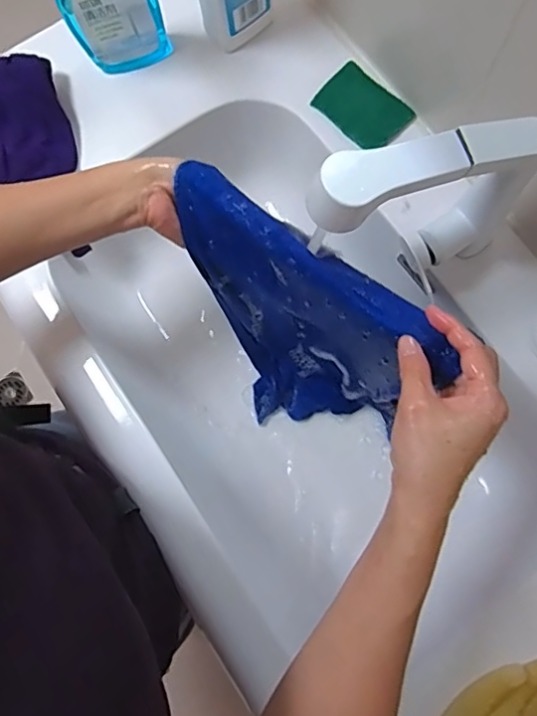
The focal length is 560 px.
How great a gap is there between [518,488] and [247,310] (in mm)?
348

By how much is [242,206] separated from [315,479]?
338mm

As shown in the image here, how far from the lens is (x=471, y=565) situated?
0.592 meters

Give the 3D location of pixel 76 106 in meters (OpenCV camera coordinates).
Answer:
(-0.220, -0.290, 0.629)

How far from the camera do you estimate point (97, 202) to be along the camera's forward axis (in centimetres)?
46.8

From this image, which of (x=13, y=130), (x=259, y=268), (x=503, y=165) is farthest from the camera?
(x=13, y=130)

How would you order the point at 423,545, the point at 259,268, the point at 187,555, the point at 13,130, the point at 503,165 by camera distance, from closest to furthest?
the point at 423,545, the point at 503,165, the point at 259,268, the point at 13,130, the point at 187,555

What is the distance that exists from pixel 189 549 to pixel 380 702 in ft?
1.113

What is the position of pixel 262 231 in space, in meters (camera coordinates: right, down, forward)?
(-0.005, -0.111, 0.477)

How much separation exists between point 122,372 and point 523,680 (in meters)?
0.491

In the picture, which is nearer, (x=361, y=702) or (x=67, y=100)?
(x=361, y=702)

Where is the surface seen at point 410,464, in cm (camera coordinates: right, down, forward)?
(8.9, 6.6, 35.5)

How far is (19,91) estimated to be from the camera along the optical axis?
58.5cm

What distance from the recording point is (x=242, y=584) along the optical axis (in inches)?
25.49

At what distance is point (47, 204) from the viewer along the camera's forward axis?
454mm

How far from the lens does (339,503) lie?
0.651 metres

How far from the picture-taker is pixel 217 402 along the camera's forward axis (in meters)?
0.683

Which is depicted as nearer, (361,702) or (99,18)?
(361,702)

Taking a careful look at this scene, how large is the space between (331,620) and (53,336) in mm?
375

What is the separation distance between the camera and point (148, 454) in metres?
0.676

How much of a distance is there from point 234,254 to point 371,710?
1.174ft

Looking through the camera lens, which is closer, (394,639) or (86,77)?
(394,639)

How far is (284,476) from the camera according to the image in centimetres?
67.1
